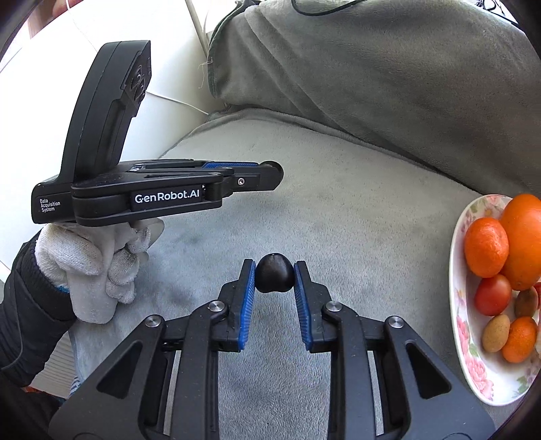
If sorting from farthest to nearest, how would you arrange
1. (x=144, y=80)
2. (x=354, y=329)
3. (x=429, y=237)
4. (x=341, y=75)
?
(x=341, y=75), (x=429, y=237), (x=144, y=80), (x=354, y=329)

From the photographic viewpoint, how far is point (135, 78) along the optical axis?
0.09 meters

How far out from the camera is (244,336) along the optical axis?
7.0 centimetres

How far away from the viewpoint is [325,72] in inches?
7.47

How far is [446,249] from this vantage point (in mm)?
125

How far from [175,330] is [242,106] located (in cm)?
37.0

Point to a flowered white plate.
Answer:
(473, 368)

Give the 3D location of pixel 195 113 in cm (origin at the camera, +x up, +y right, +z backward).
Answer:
(20.2, -15.2, -36.6)

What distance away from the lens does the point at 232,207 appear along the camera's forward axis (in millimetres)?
212

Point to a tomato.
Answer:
(492,295)

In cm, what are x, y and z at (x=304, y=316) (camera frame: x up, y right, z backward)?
(-4.2, 1.3, -7.8)

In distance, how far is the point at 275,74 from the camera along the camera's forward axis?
24.8cm

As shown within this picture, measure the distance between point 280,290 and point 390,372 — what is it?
3.20 inches

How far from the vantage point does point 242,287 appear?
0.09m

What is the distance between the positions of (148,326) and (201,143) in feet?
1.05

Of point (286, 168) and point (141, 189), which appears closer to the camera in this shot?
point (141, 189)

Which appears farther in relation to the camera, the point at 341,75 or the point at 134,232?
the point at 341,75

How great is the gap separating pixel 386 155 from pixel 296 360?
0.732 feet

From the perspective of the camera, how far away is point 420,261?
128 mm
